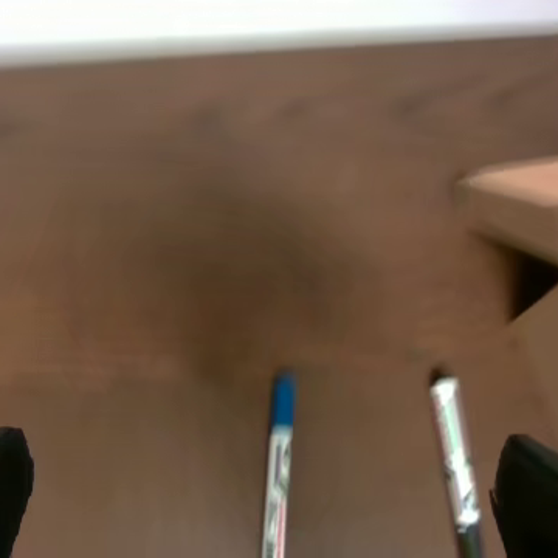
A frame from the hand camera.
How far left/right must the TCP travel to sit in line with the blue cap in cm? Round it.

2 centimetres to the right

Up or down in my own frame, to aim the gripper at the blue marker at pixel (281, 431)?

down

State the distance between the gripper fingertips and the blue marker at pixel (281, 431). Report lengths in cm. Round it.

27 centimetres

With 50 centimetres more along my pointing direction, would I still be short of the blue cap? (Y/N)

N

